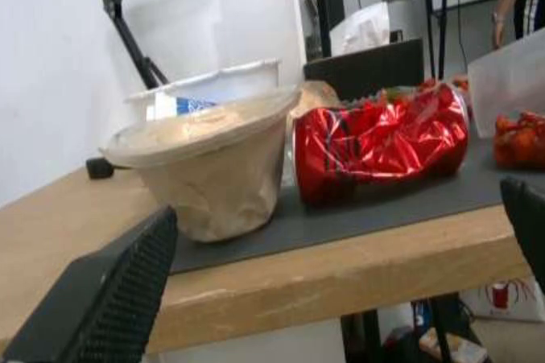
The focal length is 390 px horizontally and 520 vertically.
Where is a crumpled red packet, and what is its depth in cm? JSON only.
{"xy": [379, 143], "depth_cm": 30.3}
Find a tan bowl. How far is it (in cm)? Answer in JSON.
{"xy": [211, 167], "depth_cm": 23.3}
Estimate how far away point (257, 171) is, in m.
0.254
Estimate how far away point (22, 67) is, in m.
0.821
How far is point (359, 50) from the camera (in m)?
0.767
